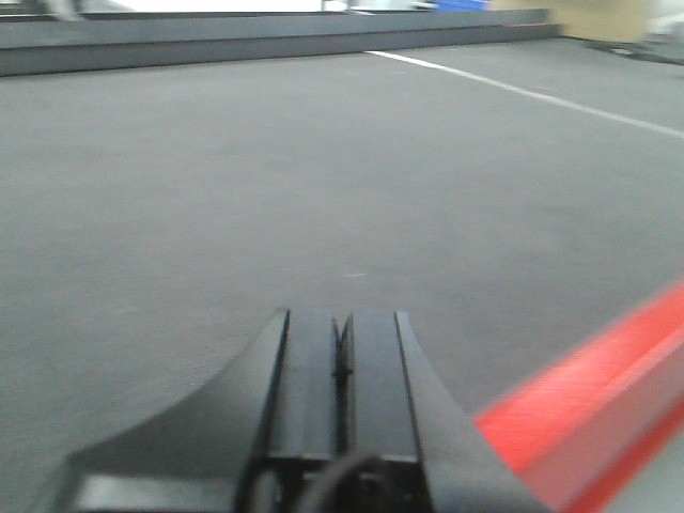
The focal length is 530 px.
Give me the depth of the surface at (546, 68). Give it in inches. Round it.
46
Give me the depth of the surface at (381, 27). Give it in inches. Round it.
49
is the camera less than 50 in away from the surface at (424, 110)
yes
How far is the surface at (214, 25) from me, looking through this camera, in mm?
1011
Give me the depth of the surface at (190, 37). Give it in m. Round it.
1.00
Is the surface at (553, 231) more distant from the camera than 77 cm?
no
